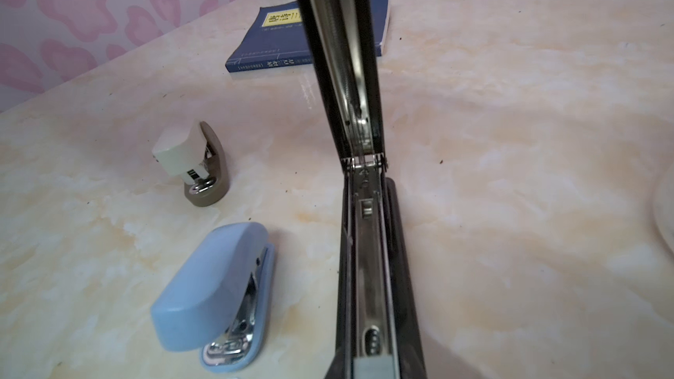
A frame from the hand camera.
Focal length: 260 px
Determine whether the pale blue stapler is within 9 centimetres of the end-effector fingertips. yes
